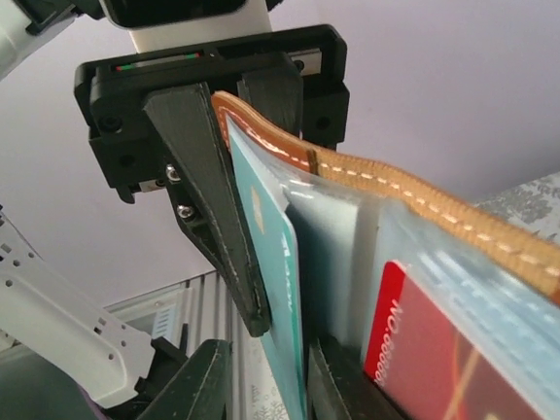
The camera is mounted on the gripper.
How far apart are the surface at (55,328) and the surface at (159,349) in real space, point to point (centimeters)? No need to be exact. A straight line from the surface at (55,328) to the surface at (159,349) would be 11 cm long.
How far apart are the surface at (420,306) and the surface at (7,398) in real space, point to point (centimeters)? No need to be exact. A straight line from the surface at (420,306) to the surface at (7,398) would be 82 cm long.
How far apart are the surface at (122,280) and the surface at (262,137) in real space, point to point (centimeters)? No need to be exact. A straight line from the surface at (122,280) to the surface at (262,137) would be 72 cm long.
